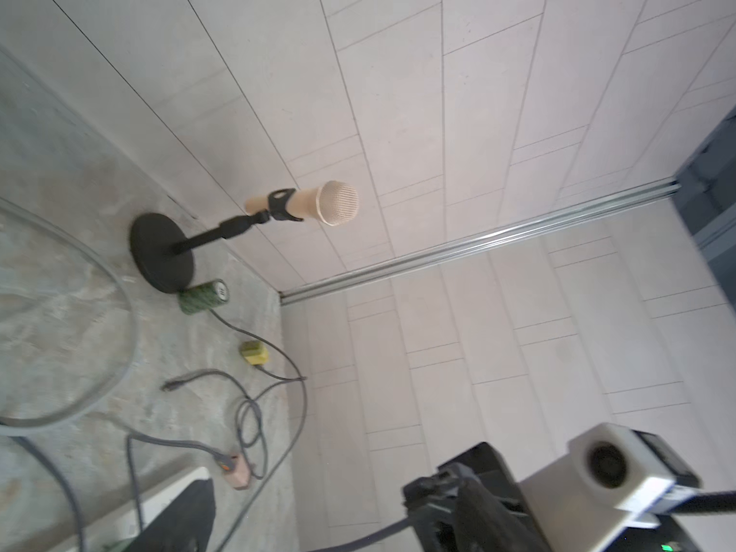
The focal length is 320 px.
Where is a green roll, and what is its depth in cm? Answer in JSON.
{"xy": [209, 295], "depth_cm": 48.4}
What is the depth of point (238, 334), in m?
0.633
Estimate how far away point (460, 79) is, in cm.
44.5
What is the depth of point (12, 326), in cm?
28.6
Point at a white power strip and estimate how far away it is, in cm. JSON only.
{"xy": [112, 529], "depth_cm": 30.7}
